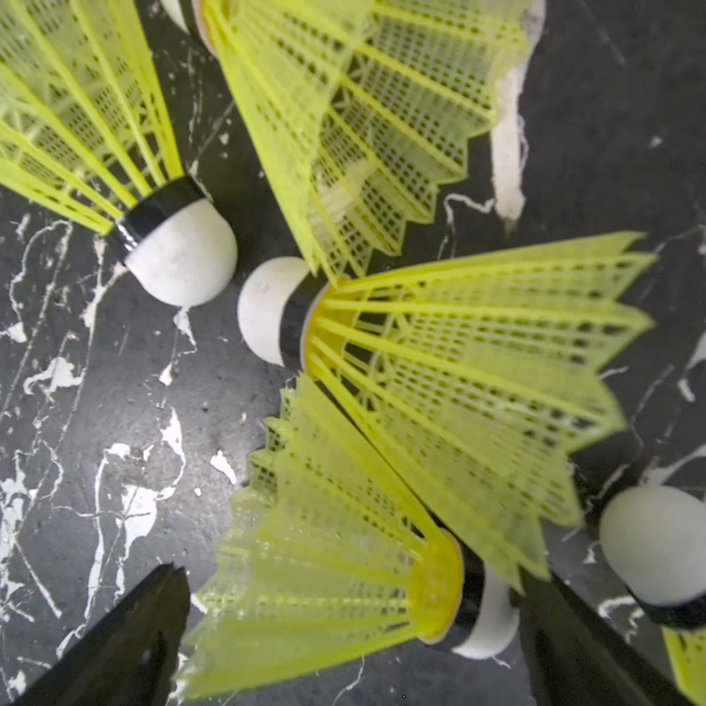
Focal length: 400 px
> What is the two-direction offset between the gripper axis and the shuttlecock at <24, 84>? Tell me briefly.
Translate 61mm left and 98mm up.
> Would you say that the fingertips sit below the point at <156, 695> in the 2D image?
No.
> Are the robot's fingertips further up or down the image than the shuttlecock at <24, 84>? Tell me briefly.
In the image, the robot's fingertips appear further down.
